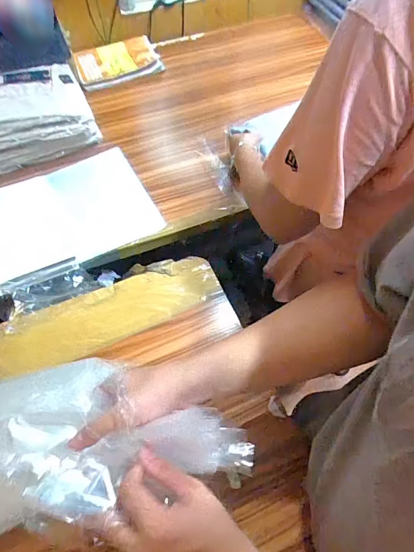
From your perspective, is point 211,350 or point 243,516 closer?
point 211,350

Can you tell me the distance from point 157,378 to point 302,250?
334 mm

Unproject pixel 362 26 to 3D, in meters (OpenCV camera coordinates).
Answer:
(0.129, -0.207, 0.313)

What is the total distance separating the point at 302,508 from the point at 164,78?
0.888 m

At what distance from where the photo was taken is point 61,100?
0.698m

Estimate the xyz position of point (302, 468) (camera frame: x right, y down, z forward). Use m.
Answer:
(0.124, 0.248, 0.489)

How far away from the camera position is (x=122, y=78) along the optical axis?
0.873m

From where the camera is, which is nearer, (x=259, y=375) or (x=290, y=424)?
(x=259, y=375)

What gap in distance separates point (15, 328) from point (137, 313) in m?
0.184

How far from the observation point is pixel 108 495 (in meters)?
0.345

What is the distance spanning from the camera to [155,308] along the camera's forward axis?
0.601 meters

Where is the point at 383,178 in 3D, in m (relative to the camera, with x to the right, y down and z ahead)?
(0.189, -0.104, 0.405)

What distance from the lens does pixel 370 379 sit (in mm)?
319

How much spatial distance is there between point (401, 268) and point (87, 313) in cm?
45.2

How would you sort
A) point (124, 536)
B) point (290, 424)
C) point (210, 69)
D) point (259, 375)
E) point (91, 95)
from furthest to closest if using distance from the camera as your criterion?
point (210, 69), point (91, 95), point (290, 424), point (259, 375), point (124, 536)

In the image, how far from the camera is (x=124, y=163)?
738 millimetres

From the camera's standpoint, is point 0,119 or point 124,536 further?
point 0,119

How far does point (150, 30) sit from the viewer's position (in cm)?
93.5

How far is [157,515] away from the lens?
0.327m

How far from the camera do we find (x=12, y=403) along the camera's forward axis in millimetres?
424

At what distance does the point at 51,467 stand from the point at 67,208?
52.3 centimetres

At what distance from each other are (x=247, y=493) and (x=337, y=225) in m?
0.344

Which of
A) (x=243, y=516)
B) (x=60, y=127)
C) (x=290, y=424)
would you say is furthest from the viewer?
(x=60, y=127)
